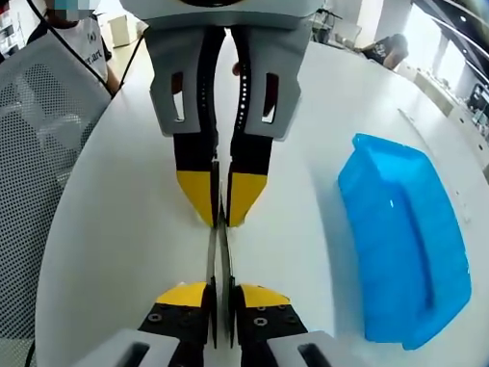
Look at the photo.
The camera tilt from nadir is 37 deg.
